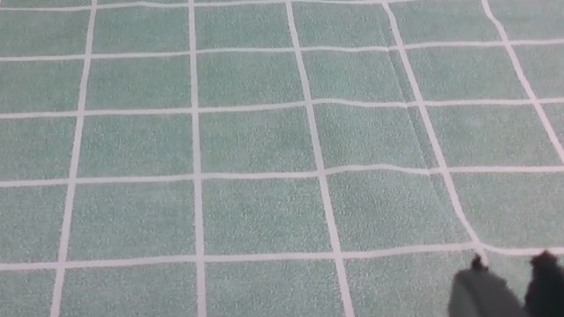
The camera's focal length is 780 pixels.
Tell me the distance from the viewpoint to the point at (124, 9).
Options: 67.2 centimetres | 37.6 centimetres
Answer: 37.6 centimetres
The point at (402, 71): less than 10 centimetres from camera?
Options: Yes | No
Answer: No
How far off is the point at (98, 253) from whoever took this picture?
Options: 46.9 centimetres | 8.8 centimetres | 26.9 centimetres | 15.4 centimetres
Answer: 26.9 centimetres
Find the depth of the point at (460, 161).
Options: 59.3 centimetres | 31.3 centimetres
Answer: 31.3 centimetres
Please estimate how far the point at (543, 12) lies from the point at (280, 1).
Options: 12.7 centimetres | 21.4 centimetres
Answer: 12.7 centimetres
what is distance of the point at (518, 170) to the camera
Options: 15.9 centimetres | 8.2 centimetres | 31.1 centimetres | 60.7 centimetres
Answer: 31.1 centimetres
